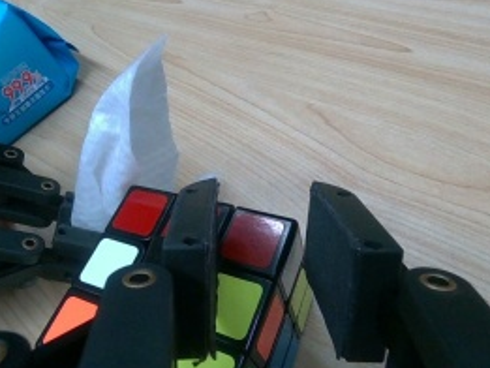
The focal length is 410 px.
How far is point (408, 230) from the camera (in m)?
0.158
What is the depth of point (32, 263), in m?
0.135
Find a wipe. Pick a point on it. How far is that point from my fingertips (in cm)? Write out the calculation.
Where the fingertips would meet: at (254, 230), depth ≈ 11.2 cm
Wipe: at (130, 154), depth ≈ 12.4 cm
Ahead = object depth - fingertip depth = 12.4 - 11.2 = 1.2 cm
Right of the fingertips ≈ -3.7 cm
Down from the fingertips ≈ -2.2 cm
Total distance = √(ahead² + right² + down²) = √(1.2² + (-3.7)² + (-2.2)²) = 4.5 cm
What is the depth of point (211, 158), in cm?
20.7
